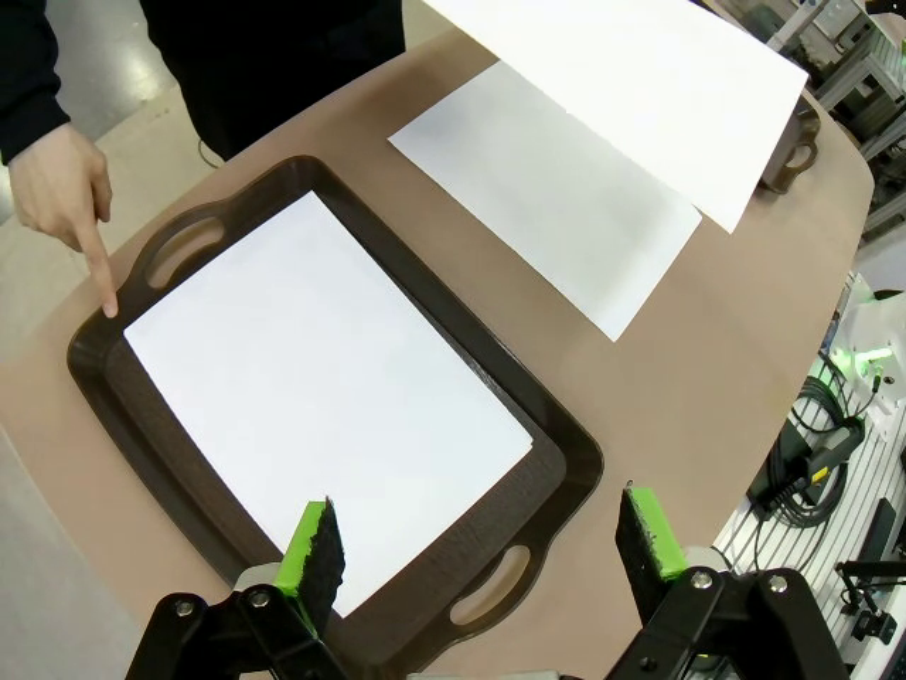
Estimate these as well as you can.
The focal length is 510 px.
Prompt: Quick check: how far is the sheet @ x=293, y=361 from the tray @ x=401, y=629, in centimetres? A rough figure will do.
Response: 24 centimetres

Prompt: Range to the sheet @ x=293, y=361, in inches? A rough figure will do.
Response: 16 inches

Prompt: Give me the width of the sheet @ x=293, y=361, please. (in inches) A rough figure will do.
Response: 8 inches

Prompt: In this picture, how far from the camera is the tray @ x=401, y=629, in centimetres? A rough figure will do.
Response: 37 centimetres

